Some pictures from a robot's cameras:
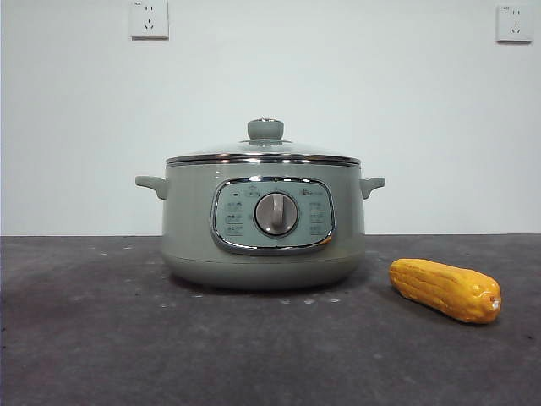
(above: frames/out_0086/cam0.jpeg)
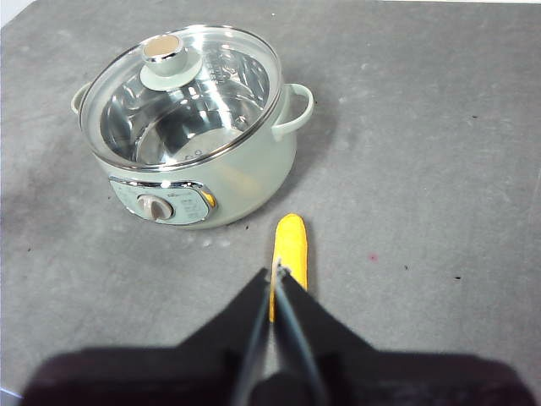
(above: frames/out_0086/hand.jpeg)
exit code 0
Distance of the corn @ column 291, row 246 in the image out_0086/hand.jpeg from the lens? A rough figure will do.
~418 millimeters
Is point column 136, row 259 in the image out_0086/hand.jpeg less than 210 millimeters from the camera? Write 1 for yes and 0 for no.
0
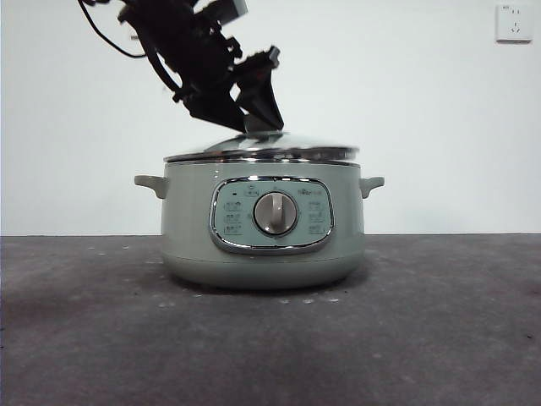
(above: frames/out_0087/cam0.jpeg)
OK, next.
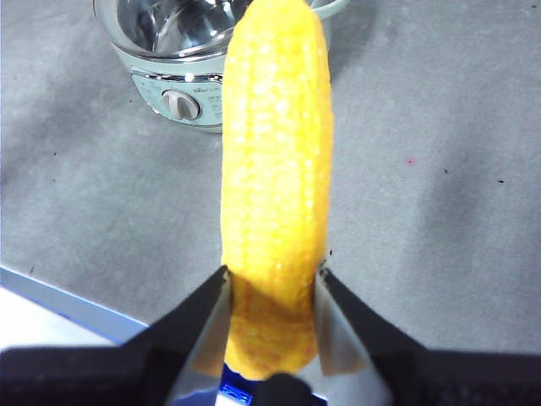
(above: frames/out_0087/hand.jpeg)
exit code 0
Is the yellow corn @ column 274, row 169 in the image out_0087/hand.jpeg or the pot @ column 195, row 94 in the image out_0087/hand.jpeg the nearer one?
the yellow corn
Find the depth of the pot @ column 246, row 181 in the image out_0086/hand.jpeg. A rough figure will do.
~418 millimeters
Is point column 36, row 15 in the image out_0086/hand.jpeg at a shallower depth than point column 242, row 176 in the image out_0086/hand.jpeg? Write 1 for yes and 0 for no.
0
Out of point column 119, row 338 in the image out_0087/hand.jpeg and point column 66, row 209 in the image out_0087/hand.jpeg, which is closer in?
point column 119, row 338 in the image out_0087/hand.jpeg
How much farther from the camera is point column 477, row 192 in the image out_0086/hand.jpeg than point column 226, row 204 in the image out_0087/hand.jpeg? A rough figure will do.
335 millimeters
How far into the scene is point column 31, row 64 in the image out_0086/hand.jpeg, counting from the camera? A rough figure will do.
~768 millimeters
